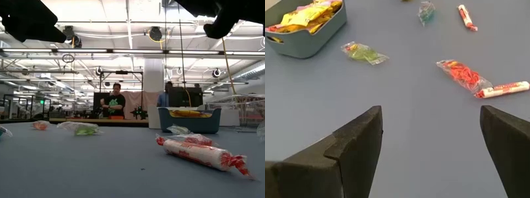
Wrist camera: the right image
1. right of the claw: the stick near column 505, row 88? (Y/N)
Y.
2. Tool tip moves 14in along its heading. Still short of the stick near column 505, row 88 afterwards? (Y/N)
N.
